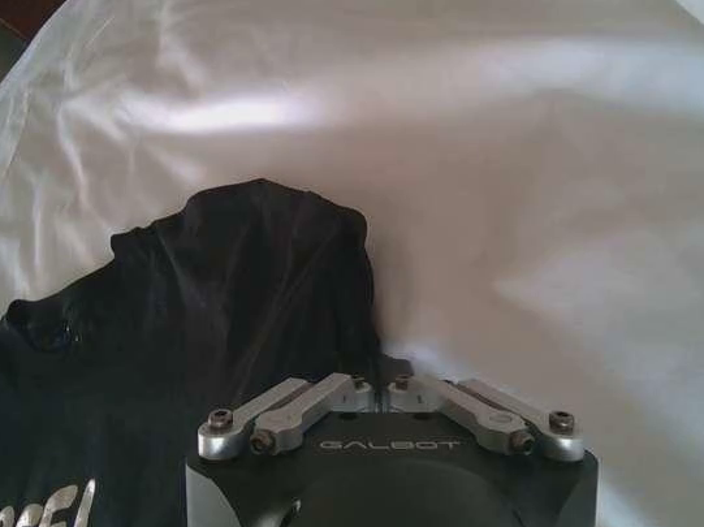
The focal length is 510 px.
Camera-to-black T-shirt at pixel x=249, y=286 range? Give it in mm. about 296 mm
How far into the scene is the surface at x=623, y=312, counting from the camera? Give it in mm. about 165 mm
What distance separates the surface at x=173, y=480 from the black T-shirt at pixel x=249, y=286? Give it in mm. about 109 mm
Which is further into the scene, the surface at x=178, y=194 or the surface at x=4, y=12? the surface at x=4, y=12
